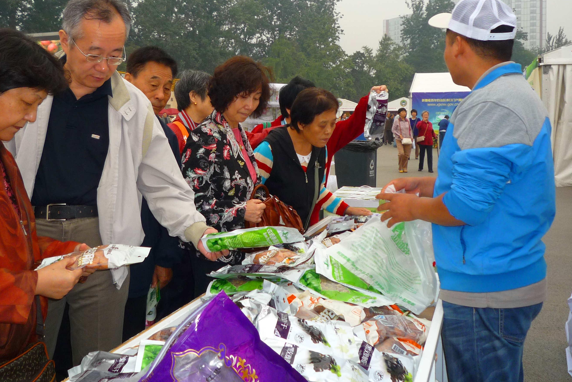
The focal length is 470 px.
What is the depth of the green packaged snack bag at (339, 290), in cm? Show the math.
Endpoints: (303, 272), (389, 305)
Physical size ≈ 34.2 cm
Size in the image = sqrt((389 - 303)^2 + (305 - 272)^2) = 92 px
Distance = focal length * physical size / size in the image = 470 * 34.2 / 92 = 174.7 cm
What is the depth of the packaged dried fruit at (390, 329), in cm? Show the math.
Endpoints: (354, 330), (426, 329)
Physical size ≈ 23.9 cm
Size in the image = sqrt((426 - 354)^2 + (330 - 329)^2) = 72 px
Distance = focal length * physical size / size in the image = 470 * 23.9 / 72 = 156.0 cm
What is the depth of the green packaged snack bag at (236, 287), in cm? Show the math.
Endpoints: (208, 287), (262, 285)
Physical size ≈ 20.8 cm
Size in the image = sqrt((262 - 208)^2 + (287 - 285)^2) = 54 px
Distance = focal length * physical size / size in the image = 470 * 20.8 / 54 = 181.0 cm
